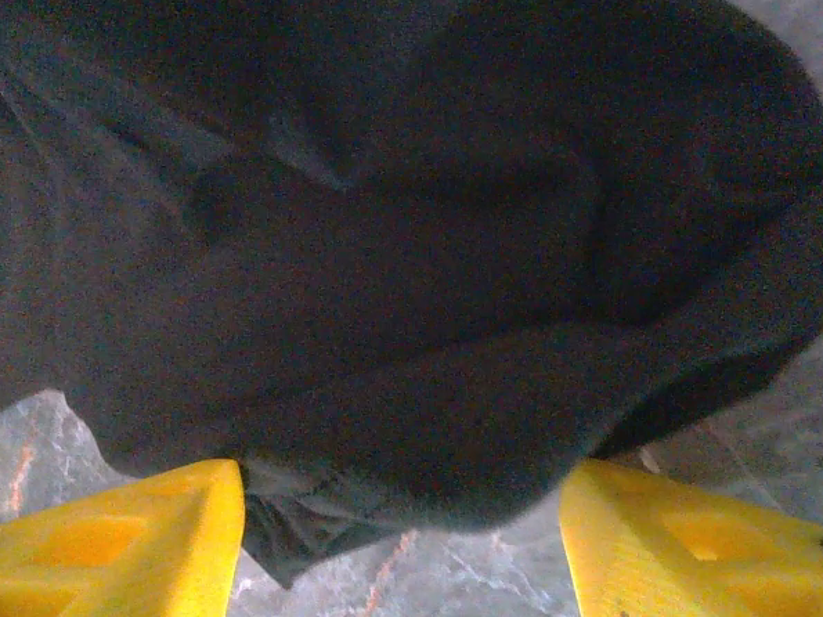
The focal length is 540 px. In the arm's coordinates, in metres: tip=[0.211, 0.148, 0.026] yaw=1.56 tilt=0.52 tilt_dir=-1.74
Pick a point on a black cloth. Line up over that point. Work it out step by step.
Black cloth: pixel (523, 235)
Spot straight below the gripper: (400, 483)
Error right in the image ≈ 0.014 m
Error up in the image ≈ 0.043 m
Image right, in the arm's axes = (cos(yaw), sin(yaw)) = (cos(1.56), sin(1.56)) = (0.011, 1.000)
Image up, in the arm's axes = (-sin(yaw), cos(yaw)) = (-1.000, 0.011)
Move = error right · image right + error up · image up = 0.014 · (0.011, 1.000) + 0.043 · (-1.000, 0.011) = (-0.043, 0.014) m
Target = tip + move = (0.211, 0.148) + (-0.043, 0.014) = (0.168, 0.162) m
Distance to move = √((-0.043)² + 0.014²) = 0.045 m
Lined up to begin with (within 0.02 m)? 0.045 ≥ 0.02, so no
